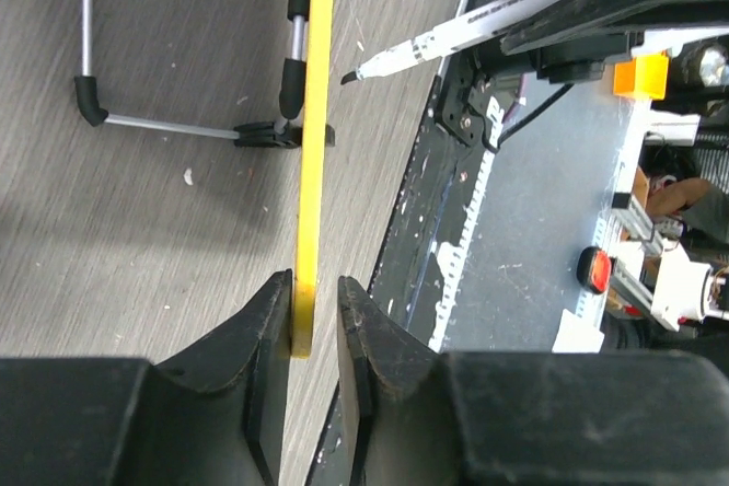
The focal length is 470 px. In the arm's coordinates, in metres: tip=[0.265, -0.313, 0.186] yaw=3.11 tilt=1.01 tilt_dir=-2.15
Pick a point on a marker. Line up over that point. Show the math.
Marker: pixel (466, 31)
Spot straight below the gripper: (132, 243)
Error right in the picture ≈ 0.037 m
Error up in the picture ≈ 0.078 m
Picture right, in the arm's axes = (cos(yaw), sin(yaw)) = (cos(3.11), sin(3.11)) = (-1.000, 0.032)
Picture up, in the arm's axes = (-sin(yaw), cos(yaw)) = (-0.032, -1.000)
Move = error right · picture right + error up · picture up = 0.037 · (-1.000, 0.032) + 0.078 · (-0.032, -1.000) = (-0.039, -0.077) m
Target = tip + move = (0.265, -0.313) + (-0.039, -0.077) = (0.226, -0.390) m
Length of the move = √((-0.039)² + (-0.077)²) = 0.086 m
Lined up to begin with (within 0.02 m)? 0.086 ≥ 0.02, so no
